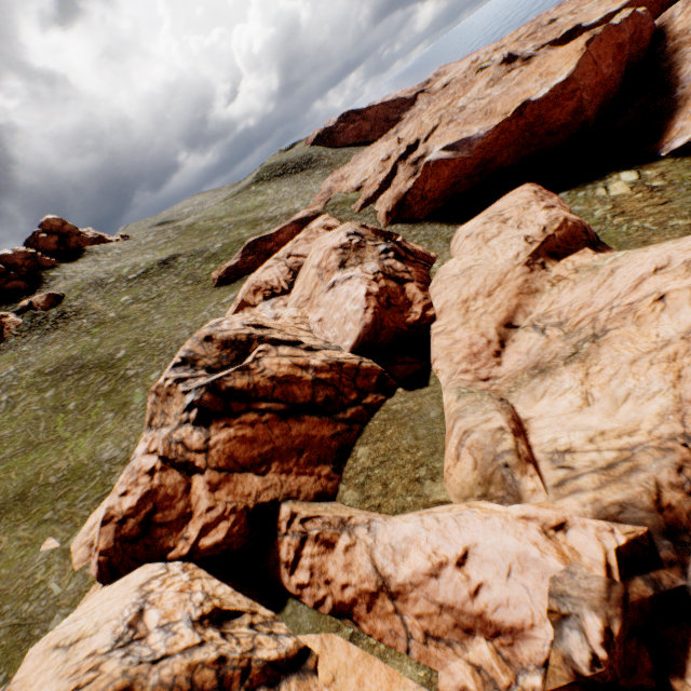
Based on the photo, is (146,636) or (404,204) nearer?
(146,636)

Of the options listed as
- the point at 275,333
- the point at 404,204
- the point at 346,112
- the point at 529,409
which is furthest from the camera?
the point at 346,112

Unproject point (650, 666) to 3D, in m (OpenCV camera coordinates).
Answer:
(8.36, 8.80, 9.47)

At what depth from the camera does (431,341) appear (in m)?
23.3

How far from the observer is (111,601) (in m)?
12.7

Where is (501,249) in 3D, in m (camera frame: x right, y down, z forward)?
(11.37, -6.96, 25.17)

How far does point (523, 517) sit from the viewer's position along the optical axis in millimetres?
12289

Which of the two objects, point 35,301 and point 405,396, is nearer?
point 405,396

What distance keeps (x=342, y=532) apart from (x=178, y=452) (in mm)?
8874

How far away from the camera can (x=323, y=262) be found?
95.7ft

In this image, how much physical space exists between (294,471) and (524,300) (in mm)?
17281

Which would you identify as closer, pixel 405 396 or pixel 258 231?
pixel 405 396

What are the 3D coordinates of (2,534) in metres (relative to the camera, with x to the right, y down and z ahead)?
(-20.90, 11.55, 21.06)

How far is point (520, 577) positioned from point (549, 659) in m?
2.01

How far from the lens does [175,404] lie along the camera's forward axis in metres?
18.9

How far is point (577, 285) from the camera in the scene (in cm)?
2030

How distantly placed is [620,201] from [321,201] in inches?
1427

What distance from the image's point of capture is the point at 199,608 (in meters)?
12.6

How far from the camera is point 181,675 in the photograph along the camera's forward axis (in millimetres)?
10297

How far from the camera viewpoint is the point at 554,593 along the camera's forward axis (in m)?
10.7

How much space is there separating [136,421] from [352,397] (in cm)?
1779

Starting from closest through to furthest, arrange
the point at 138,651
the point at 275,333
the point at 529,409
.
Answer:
the point at 138,651 → the point at 529,409 → the point at 275,333

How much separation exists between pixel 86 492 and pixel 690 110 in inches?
2288
